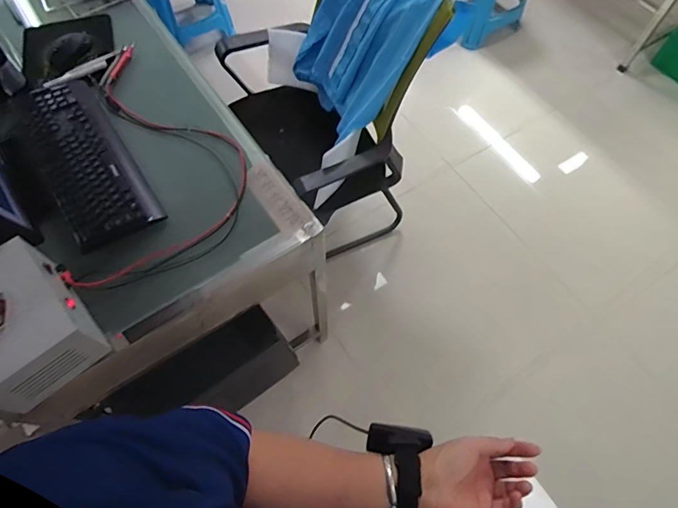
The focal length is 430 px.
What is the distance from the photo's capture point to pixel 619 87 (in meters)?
2.061

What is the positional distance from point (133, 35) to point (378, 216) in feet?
3.096

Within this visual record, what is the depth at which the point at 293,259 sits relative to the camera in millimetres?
833

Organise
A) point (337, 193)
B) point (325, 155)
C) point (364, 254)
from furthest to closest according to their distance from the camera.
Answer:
point (364, 254) > point (337, 193) > point (325, 155)

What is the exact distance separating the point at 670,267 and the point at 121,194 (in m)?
1.748

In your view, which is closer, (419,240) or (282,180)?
(282,180)

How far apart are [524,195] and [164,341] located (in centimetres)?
185.2

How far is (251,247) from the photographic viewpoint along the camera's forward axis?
788 millimetres

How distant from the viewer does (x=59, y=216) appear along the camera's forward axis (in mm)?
773

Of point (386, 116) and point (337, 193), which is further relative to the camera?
point (337, 193)

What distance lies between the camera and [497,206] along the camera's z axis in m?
1.959

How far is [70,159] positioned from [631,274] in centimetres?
182.4

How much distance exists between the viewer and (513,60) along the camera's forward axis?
1.979 meters

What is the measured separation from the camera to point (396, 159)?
1.233 m

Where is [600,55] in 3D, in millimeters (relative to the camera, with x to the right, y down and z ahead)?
(1236, -941, 2052)

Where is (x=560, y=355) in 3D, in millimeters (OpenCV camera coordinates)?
(892, 408, 1742)

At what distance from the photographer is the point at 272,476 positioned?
397 mm

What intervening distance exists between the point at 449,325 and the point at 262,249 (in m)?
1.306

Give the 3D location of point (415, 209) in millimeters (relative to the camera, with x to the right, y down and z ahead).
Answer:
(317, -184, 1790)

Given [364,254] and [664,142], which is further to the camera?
[664,142]

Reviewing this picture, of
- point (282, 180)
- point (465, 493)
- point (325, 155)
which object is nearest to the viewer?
point (465, 493)

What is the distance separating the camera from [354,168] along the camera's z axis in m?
1.056

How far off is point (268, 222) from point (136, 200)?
246 millimetres
